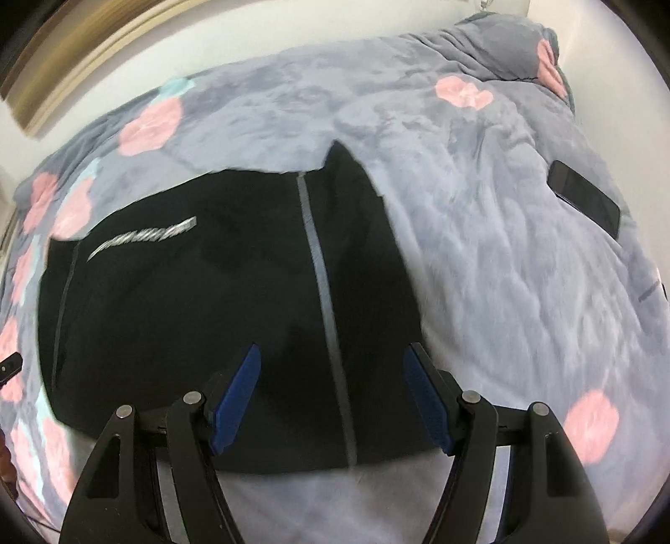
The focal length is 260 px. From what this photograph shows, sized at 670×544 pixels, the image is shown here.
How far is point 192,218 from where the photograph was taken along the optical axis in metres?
0.203

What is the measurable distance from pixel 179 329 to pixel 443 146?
36.7 cm

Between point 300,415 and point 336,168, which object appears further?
point 336,168

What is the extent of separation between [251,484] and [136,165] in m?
0.538

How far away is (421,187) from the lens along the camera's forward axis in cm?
27.1

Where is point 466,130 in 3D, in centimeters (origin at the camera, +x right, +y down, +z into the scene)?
(20.0, -22.3, 29.9)

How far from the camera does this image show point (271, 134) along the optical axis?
0.333m

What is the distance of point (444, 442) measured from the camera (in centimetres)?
6.3

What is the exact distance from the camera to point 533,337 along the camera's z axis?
0.658 feet

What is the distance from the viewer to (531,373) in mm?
188

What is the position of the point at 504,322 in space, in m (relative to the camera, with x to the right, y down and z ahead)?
(0.169, 0.043, 0.211)

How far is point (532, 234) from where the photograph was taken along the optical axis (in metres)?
0.239

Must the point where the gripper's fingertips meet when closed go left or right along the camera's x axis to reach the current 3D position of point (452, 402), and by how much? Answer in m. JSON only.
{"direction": "right", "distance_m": 0.038}

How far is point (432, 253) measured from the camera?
0.797 ft

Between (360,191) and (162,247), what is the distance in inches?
7.20

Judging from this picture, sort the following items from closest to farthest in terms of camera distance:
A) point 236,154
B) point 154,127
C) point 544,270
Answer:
point 544,270 < point 236,154 < point 154,127

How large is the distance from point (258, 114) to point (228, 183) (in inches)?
8.94

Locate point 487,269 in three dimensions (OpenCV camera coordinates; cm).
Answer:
(15.9, -1.0, 23.1)

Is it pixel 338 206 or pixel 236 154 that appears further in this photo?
pixel 236 154

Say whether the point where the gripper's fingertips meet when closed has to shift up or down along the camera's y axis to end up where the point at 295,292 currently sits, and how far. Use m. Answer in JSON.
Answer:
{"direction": "up", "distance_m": 0.027}

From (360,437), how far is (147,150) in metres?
0.581

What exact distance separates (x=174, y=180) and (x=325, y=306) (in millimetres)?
330

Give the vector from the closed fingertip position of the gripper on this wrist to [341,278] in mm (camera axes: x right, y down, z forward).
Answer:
(5, -37, 55)

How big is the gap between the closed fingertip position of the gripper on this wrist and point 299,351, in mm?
45

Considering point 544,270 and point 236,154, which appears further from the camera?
point 236,154

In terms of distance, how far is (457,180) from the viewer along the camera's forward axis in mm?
273

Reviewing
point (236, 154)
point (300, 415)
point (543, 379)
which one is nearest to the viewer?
point (300, 415)
